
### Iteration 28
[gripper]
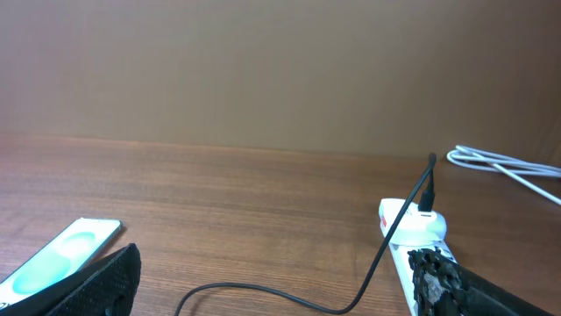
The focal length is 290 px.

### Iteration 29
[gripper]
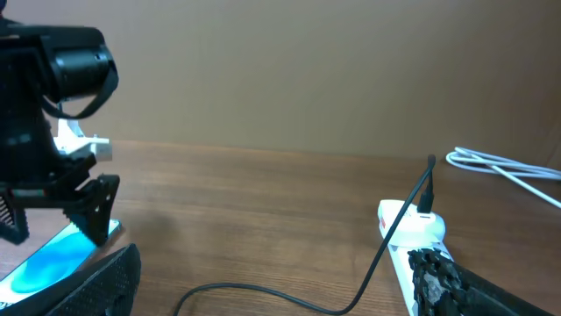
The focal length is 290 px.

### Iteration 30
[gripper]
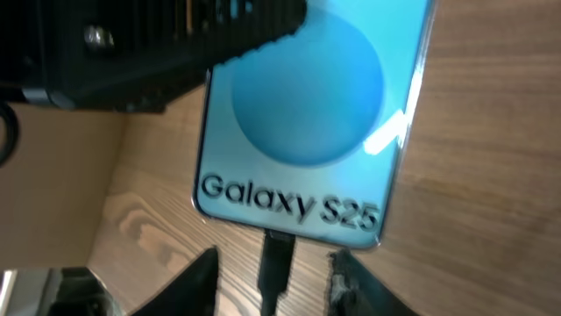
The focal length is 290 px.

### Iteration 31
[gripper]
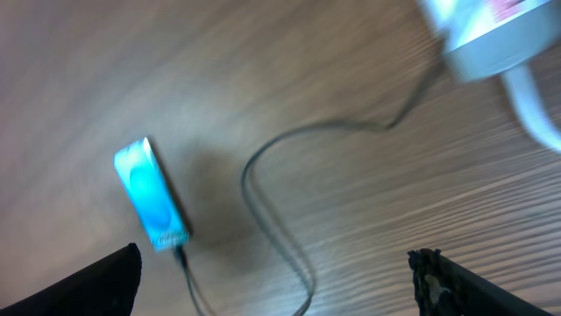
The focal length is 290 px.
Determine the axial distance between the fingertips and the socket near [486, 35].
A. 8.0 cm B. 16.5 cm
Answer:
B
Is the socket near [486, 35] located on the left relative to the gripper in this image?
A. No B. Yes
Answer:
A
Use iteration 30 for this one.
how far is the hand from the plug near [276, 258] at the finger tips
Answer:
1.5 cm
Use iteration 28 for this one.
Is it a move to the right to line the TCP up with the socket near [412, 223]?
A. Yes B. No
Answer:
A
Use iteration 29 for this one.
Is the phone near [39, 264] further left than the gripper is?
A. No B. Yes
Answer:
B
